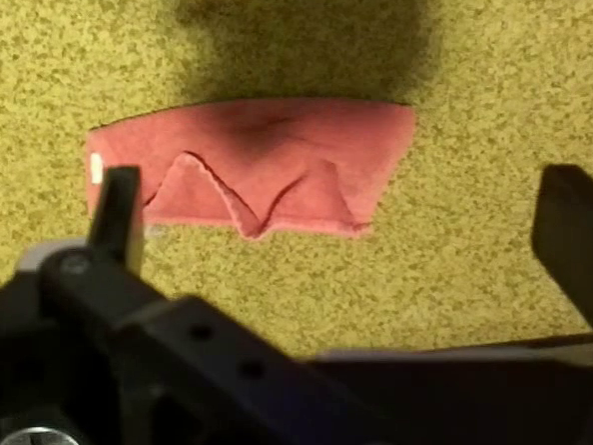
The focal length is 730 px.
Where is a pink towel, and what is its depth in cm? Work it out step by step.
Position in the image: (283, 127)
Opposite edges: (86, 171), (397, 165)
Size in pixels = √((397 - 86)² + (171 - 165)²) = 311 px
Real size ≈ 26.3 cm
Depth = focal length · real size / size in pixels = 730 · 26.3 / 311 = 61.7 cm
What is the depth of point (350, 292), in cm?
71.7
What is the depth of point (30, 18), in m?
0.556
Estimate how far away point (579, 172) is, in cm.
15.3
